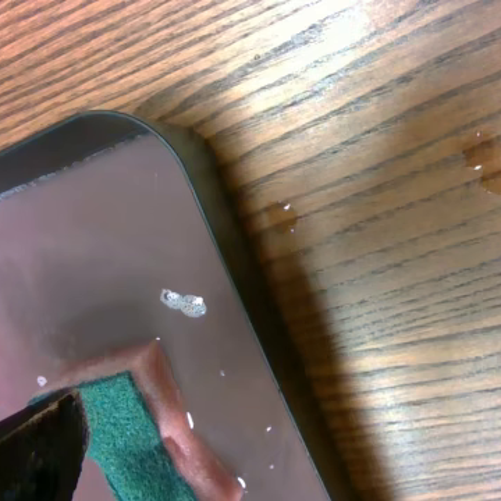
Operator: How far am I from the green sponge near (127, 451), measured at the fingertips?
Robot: 14.7 centimeters
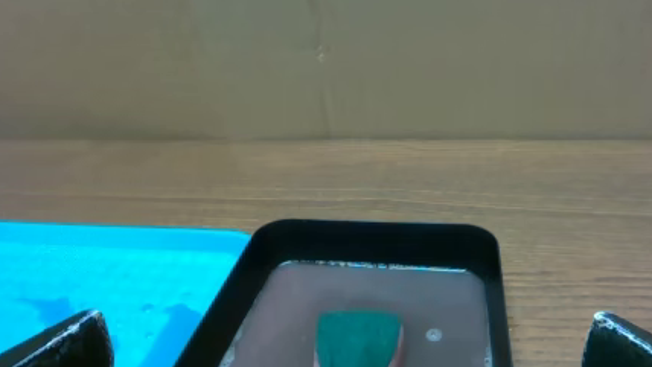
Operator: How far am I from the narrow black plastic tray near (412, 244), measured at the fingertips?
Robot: 29.8 centimeters
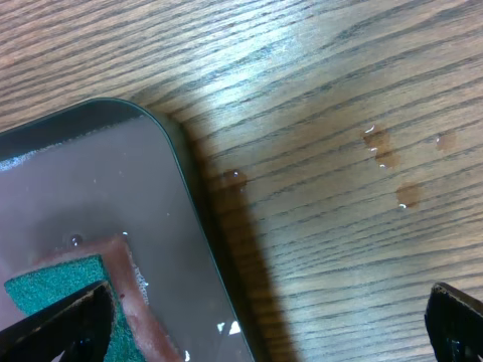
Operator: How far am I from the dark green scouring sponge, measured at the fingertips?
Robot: 14.5 centimeters
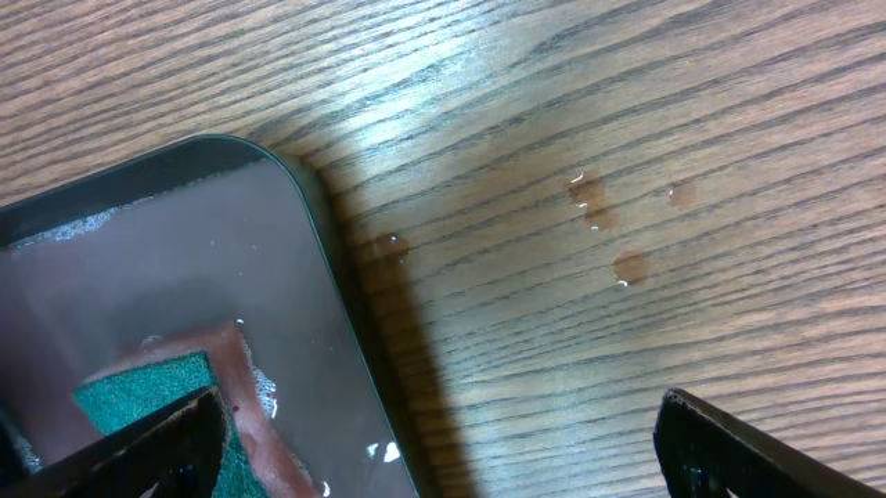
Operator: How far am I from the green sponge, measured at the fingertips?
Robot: 14.5 centimeters
